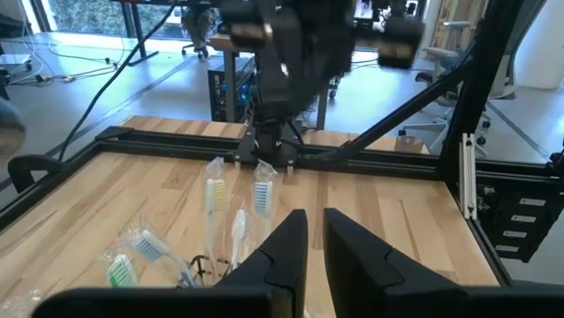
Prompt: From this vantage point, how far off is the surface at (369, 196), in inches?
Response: 22.7 inches

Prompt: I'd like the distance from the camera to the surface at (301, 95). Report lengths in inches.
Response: 10.8 inches

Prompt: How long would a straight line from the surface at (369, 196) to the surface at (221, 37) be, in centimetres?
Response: 148.6 centimetres

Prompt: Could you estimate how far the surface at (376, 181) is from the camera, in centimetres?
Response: 61.7 centimetres

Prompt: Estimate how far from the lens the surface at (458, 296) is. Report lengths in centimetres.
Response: 3.6 centimetres

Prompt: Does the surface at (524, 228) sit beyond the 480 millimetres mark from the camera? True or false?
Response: True

